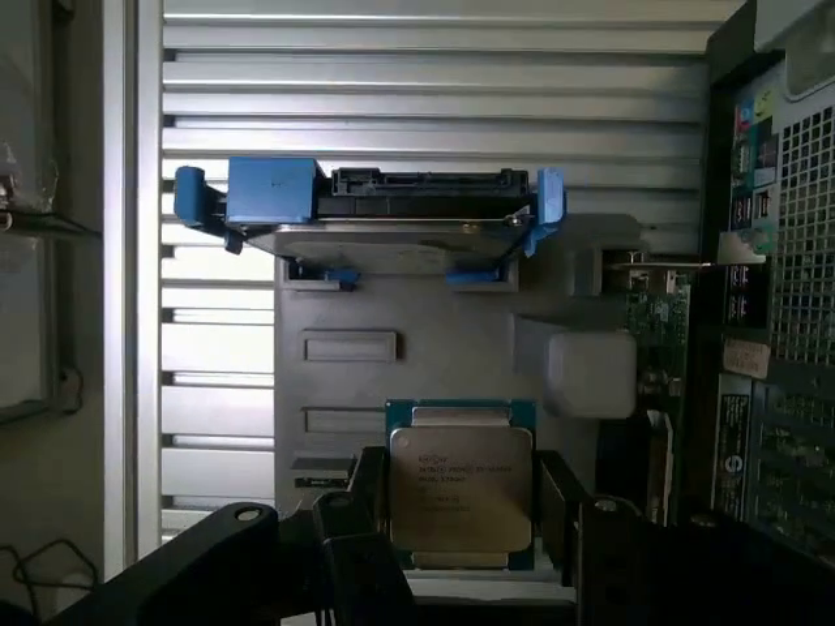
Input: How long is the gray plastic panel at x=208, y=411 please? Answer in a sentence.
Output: Along its longest axis, the gray plastic panel at x=208, y=411 measures 7.1 cm.
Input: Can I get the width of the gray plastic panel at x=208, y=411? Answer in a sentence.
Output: The true width of the gray plastic panel at x=208, y=411 is 3.0 cm.
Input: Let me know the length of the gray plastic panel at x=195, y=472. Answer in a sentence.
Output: Judging from the image, the gray plastic panel at x=195, y=472 is about 6.9 cm long.
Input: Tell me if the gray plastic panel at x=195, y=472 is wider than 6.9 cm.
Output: no
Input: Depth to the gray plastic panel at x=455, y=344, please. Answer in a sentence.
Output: The gray plastic panel at x=455, y=344 has a depth from the camera of 30.6 cm.
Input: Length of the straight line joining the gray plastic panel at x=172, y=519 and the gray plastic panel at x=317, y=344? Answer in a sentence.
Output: From the gray plastic panel at x=172, y=519 to the gray plastic panel at x=317, y=344 it is 15.0 cm.
